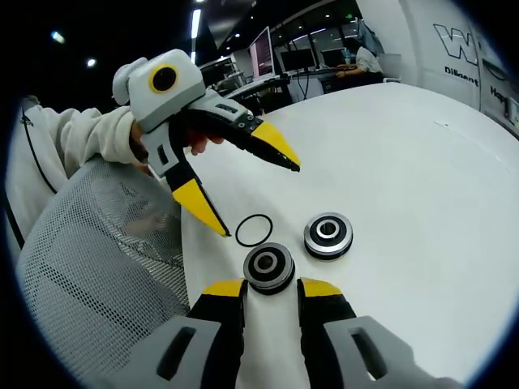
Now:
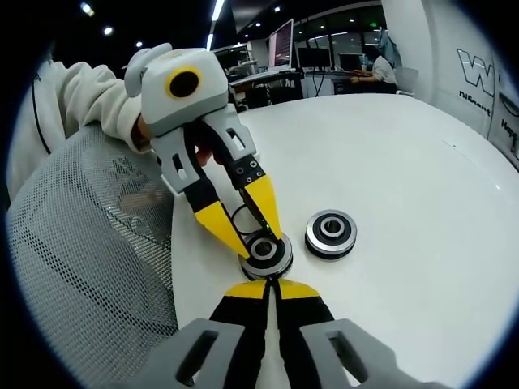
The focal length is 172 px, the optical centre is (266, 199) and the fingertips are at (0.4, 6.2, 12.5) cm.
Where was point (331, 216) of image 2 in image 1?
[325, 219]
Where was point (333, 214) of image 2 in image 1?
[328, 216]
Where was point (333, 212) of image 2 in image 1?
[328, 215]
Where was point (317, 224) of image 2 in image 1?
[313, 229]
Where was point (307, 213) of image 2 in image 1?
[304, 219]
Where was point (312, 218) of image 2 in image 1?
[309, 223]
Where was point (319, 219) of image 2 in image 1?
[315, 223]
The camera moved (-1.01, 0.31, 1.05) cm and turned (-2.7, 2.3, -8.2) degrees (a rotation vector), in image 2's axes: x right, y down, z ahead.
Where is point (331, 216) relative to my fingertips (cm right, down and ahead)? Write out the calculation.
In image 1: (325, 219)
Lens distortion: small
Without the rotation = (325, 219) rotated by (2.7, -2.3, 8.2) degrees = (314, 218)
Disparity in x = 314 − 331 = -17 px
Pixels from centre = 314 − 266 = 48 px
Depth = (focal length × move right − pixels from centre × move ahead) ÷ disparity = (172 × (-1.01) − 48 × 1.05) ÷ (-17) = (-173.72 − 50.4) ÷ (-17) = -224.12 ÷ (-17) = 13.2 cm
Right of the camera ≈ 5.2 cm
Down from the camera ≈ 1.4 cm
From the fingertips = (right, down, depth) − fingertips = (5.2, 1.4, 13.2) − (0.4, 6.2, 12.5) = (4.8, -4.8, 0.7) cm
Between the fingers? no
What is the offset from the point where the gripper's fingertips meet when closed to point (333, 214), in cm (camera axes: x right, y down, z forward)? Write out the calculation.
In image 1: (328, 216)
Lens distortion: too large to triangulate
Depth ≈ 13.6 cm
Right of the camera ≈ 5.6 cm
Down from the camera ≈ 1.2 cm
From the fingertips = (right, down, depth) − fingertips = (5.6, 1.2, 13.6) − (0.4, 6.2, 12.5) = (5.2, -5.0, 1.1) cm
Between the fingers? no
